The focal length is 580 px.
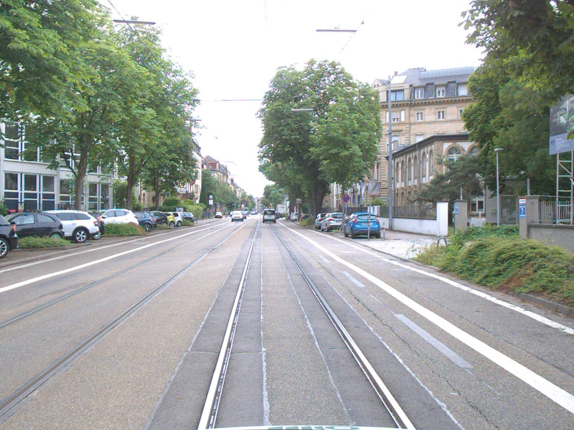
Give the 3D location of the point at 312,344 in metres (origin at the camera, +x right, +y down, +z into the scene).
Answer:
(0.29, 1.40, 6.58)

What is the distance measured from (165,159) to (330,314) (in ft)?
144

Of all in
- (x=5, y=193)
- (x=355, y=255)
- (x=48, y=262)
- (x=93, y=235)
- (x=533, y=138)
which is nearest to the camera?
(x=48, y=262)

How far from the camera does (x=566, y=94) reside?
10.6 metres

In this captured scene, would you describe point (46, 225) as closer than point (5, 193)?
Yes

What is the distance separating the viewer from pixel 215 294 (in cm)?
1056

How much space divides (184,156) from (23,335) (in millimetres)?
52624

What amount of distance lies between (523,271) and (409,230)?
27373 millimetres

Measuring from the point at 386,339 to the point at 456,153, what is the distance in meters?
48.5

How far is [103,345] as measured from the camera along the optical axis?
656 cm

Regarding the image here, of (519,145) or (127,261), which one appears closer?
(127,261)

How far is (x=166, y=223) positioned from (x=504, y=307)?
44.2 m

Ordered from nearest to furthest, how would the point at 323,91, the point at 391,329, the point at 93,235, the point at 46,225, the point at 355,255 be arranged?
the point at 391,329, the point at 355,255, the point at 46,225, the point at 93,235, the point at 323,91

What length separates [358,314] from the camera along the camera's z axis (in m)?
8.79

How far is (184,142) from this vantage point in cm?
5727

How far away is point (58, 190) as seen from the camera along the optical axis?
4790 centimetres

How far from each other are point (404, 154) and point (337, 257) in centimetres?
4669

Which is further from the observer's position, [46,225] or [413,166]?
[413,166]

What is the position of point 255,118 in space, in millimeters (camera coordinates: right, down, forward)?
(-3196, -9237, 58016)

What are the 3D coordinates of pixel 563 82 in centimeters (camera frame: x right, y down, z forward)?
(492, -225, 1034)

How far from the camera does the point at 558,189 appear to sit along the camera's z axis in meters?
20.6

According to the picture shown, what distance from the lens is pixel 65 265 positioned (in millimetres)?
16244

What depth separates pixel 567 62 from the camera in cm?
1025
